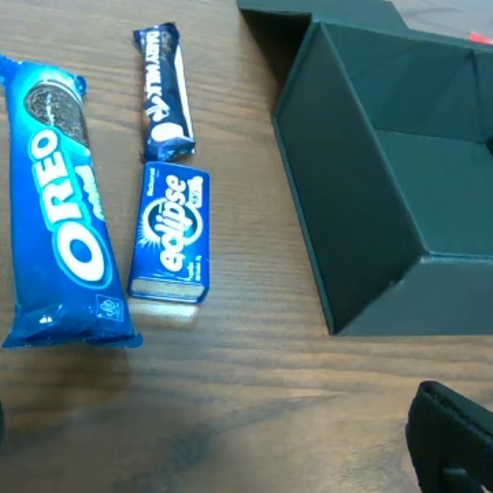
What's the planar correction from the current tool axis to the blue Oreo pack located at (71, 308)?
left: 5.2 centimeters, down: 2.9 centimeters
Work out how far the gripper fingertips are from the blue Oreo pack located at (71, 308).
9.9 centimeters
